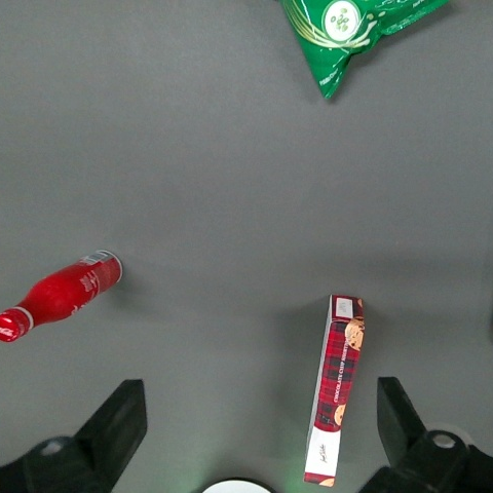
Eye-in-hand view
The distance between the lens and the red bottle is 42 centimeters.
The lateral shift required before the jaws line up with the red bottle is 23 centimeters to the left.
